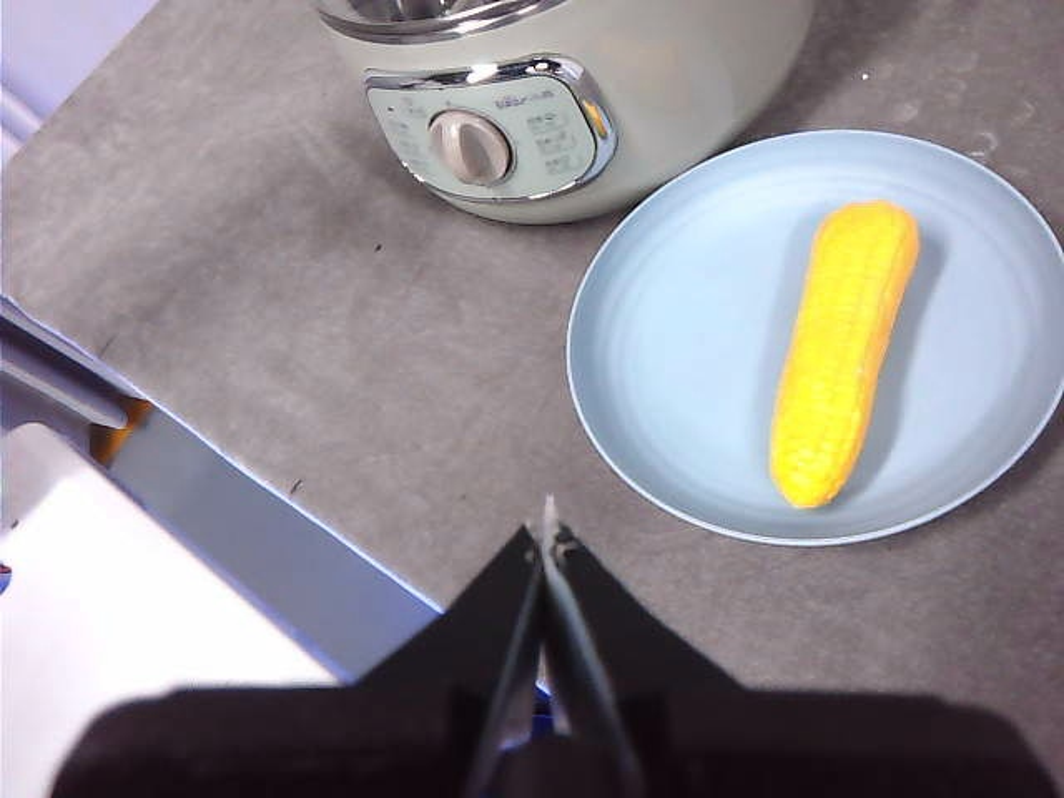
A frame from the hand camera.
> Can the hand, opened 6 cm, get around the corn?
a) Yes b) No
a)
> If you measured the corn with a tape, what would you get along its longest side?
a) 13.0 cm b) 28.0 cm c) 6.1 cm
a)
> I'd like to know the distance between the plate at (665,368) and the corn at (843,348).
a) 8.6 cm b) 17.2 cm
a)
